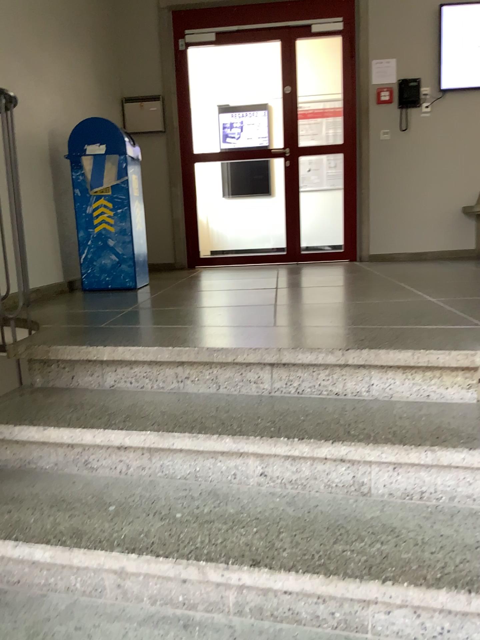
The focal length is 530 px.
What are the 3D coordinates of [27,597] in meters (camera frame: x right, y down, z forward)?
(-0.52, 0.69, 1.30)

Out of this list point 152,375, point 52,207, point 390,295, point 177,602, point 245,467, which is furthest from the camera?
point 52,207

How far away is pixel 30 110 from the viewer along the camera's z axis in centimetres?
311

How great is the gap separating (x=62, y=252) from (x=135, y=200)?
1.95 ft

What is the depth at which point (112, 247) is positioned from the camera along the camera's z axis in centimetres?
347

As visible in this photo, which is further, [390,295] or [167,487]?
[390,295]

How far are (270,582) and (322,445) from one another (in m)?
0.39

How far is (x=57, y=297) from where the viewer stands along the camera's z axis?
3229 millimetres

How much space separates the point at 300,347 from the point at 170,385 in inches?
17.9

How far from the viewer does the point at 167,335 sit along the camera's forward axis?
1.96 m

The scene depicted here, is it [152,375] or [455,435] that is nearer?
[455,435]

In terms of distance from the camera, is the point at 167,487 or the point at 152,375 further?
the point at 152,375

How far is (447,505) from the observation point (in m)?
1.31

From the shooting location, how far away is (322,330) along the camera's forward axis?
192 cm

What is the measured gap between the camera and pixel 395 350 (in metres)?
1.62

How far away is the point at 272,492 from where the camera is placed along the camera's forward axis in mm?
1400

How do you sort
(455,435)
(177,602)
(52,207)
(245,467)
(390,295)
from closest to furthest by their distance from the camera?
(177,602) → (455,435) → (245,467) → (390,295) → (52,207)

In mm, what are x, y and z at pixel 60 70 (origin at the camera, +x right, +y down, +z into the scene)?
(-1208, -1640, 3586)

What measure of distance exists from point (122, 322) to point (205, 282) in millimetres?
1372

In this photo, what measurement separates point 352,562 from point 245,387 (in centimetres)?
70

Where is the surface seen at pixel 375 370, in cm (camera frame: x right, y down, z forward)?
(42, 18, 163)

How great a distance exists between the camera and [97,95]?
440 cm

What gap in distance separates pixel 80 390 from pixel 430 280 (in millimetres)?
2235
